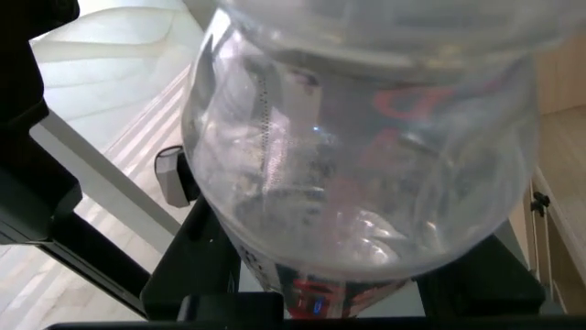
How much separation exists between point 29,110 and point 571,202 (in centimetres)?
69.3

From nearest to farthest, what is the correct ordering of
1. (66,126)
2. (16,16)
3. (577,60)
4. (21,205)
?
(16,16), (21,205), (577,60), (66,126)

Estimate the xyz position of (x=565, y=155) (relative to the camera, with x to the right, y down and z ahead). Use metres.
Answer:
(0.508, -0.013, 0.548)

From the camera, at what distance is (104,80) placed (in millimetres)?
1209

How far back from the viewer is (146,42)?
1385mm

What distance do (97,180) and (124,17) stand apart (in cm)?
74.7

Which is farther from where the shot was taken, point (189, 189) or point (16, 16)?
point (189, 189)

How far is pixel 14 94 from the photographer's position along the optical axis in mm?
157

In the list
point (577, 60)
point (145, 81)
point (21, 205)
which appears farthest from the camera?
point (145, 81)

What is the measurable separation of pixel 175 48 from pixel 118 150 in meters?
0.62

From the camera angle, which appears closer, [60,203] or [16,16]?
[16,16]

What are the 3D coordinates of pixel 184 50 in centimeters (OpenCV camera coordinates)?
(-55.8, -58.2, 154.7)

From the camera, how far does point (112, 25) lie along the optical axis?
1.27 meters

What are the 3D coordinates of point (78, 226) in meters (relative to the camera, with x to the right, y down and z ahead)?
(-0.173, 0.052, 0.240)

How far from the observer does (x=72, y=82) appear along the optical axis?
1.11 metres

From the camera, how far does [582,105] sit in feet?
1.86

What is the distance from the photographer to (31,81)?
0.16 meters

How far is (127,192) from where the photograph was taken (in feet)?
3.77

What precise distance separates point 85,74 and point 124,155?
33.9 centimetres

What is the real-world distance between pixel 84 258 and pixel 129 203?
1.03 metres

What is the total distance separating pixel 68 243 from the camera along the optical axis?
0.23 m

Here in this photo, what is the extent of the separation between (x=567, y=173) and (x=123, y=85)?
145.9 centimetres
